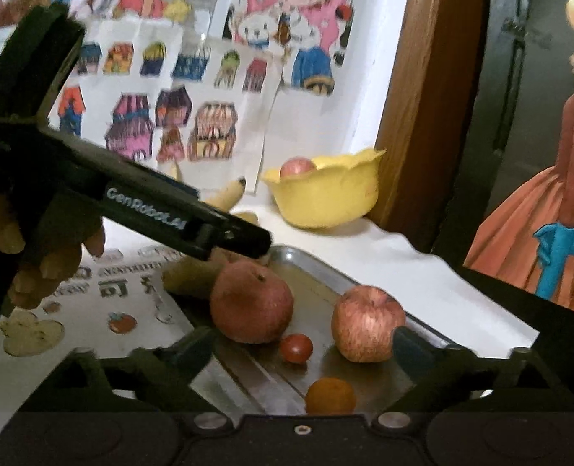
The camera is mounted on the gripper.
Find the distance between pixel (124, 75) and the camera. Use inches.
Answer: 14.7 in
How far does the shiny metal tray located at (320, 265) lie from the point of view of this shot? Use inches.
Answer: 15.1 in
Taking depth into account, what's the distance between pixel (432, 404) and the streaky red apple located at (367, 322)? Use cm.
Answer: 17.4 cm
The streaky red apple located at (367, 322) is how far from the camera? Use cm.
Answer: 22.7 cm
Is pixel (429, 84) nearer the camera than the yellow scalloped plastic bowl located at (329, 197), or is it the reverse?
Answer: the yellow scalloped plastic bowl located at (329, 197)
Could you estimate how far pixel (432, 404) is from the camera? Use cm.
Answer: 5.8 cm
